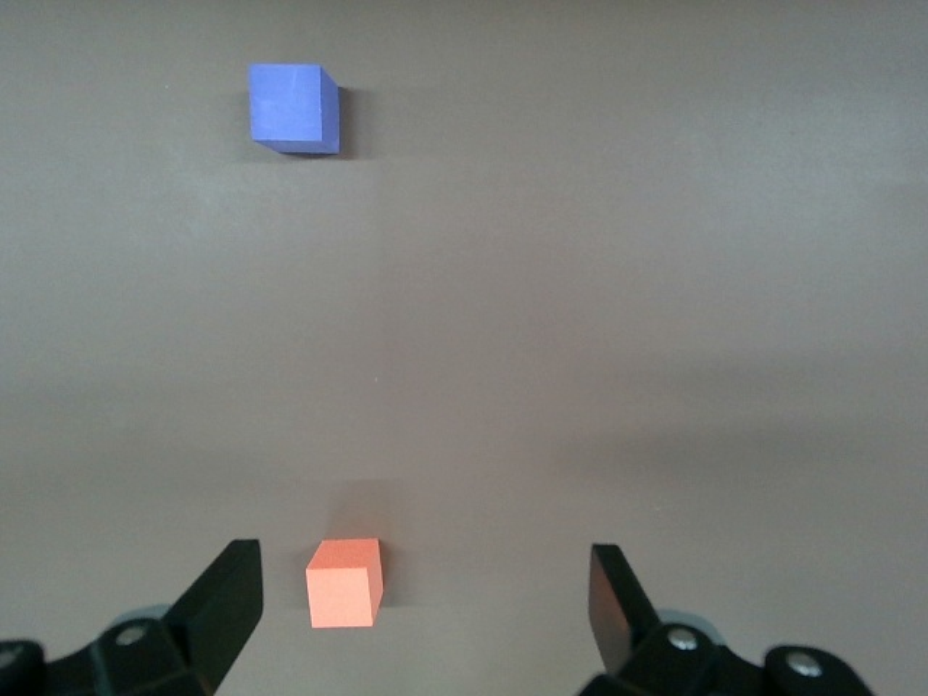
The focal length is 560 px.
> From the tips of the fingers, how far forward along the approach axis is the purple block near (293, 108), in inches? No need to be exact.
13 in
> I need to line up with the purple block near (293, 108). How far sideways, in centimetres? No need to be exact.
Left by 13 cm
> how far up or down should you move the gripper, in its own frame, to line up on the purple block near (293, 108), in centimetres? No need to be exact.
Up by 22 cm
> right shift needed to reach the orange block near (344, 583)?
No
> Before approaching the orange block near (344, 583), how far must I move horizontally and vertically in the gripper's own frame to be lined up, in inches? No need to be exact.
Left by 4 in, down by 8 in
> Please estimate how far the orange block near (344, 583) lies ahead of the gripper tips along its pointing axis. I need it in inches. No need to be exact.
14 in
